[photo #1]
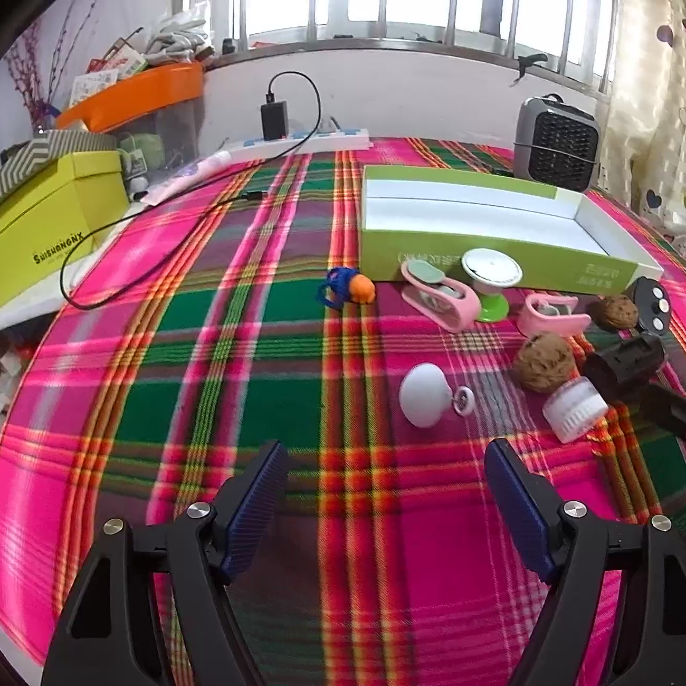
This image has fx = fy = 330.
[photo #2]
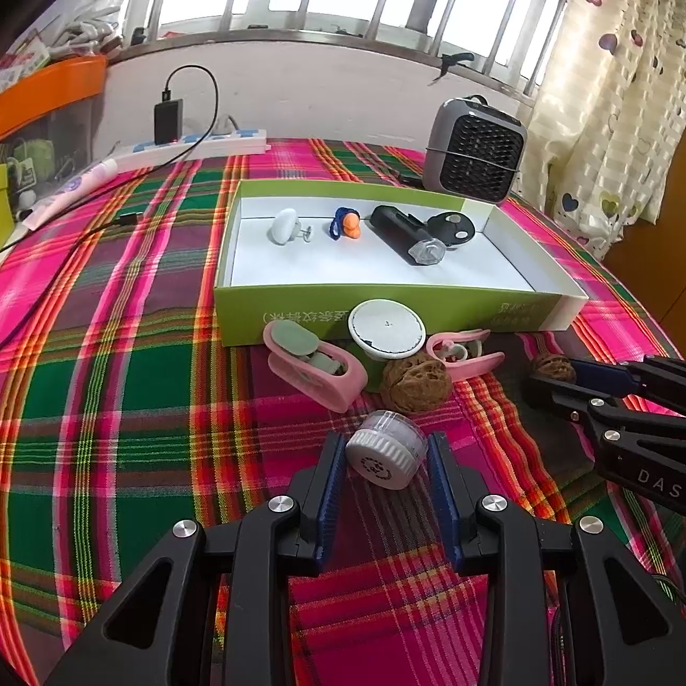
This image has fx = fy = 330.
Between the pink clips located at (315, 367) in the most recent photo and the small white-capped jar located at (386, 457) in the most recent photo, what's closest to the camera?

The small white-capped jar.

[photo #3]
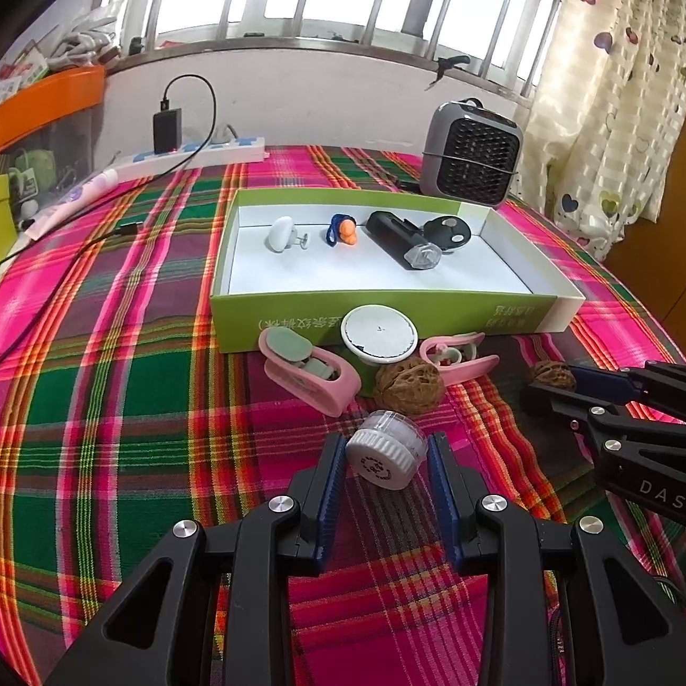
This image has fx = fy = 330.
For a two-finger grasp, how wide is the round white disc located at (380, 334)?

3.4 centimeters.

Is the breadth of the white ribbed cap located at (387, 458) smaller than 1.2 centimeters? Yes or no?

No.

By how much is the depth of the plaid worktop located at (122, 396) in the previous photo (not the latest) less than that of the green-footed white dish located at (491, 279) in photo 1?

4.3 centimeters.

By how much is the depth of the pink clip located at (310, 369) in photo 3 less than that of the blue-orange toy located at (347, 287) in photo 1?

3.6 centimeters.

